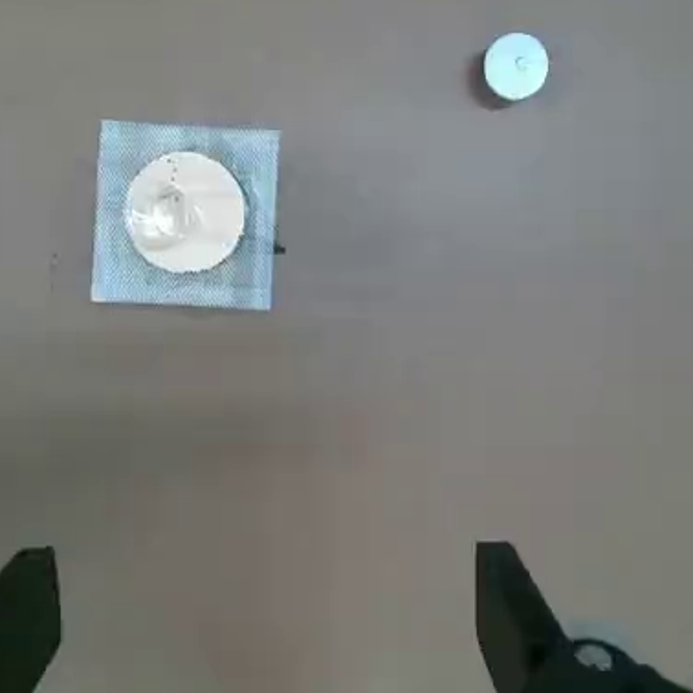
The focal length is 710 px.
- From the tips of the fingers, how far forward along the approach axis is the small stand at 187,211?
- about 34.8 centimetres
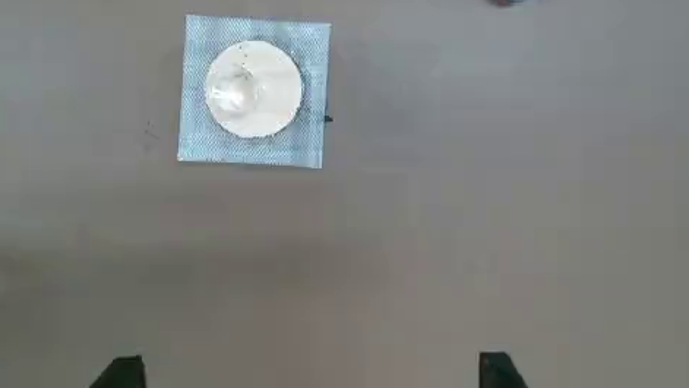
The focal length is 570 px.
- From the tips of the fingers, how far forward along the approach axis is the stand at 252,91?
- about 34.1 centimetres
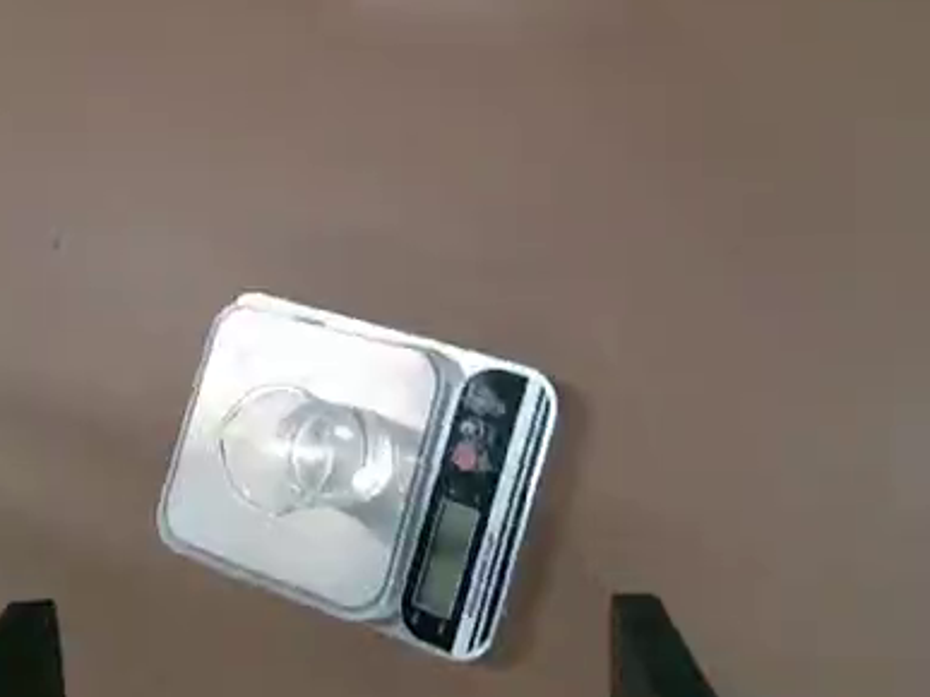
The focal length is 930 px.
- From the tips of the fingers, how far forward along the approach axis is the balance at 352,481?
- about 31.2 centimetres
